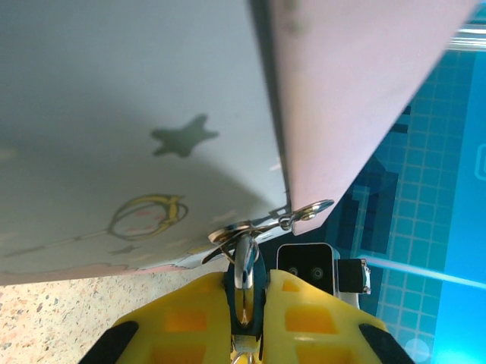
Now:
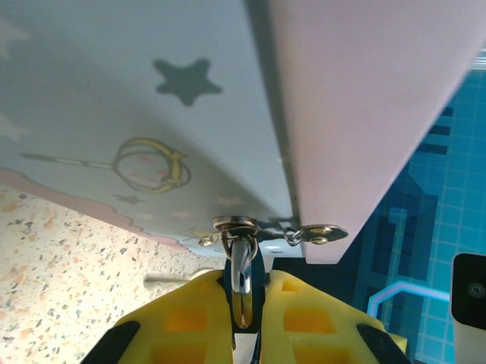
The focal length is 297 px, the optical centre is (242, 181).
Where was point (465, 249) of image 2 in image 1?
[421, 223]
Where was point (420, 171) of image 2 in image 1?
[382, 150]
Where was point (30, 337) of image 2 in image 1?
out of view
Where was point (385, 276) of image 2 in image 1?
[349, 251]
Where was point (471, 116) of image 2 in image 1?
[430, 95]
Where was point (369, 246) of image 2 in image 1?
[334, 223]
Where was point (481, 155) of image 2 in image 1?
[438, 133]
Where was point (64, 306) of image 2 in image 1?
out of view
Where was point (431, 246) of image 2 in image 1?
[391, 221]
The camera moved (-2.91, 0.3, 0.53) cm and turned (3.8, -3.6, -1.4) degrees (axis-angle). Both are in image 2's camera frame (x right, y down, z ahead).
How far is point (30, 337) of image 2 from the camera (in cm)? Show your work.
Match in image 1: out of view, so can't triangulate
Depth ≈ 10.7 cm
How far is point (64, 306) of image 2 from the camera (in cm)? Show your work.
Match in image 1: out of view, so can't triangulate
Depth ≈ 11.9 cm
